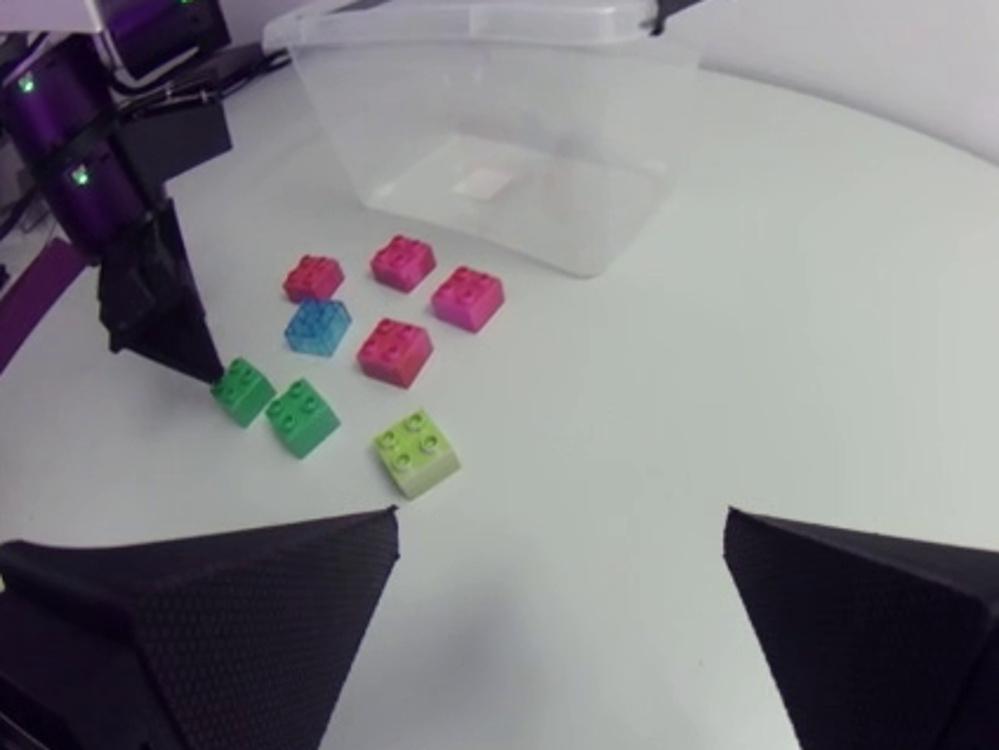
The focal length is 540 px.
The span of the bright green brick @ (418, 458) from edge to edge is 3.0 cm.
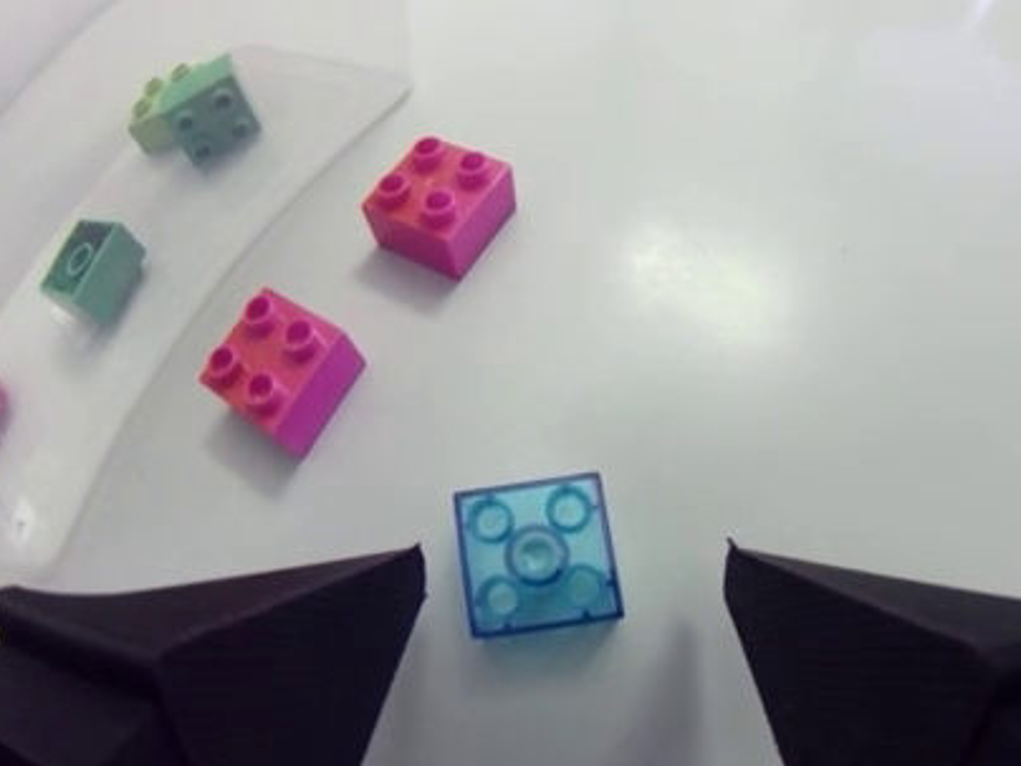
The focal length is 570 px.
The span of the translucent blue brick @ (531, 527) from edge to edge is 3.1 cm.
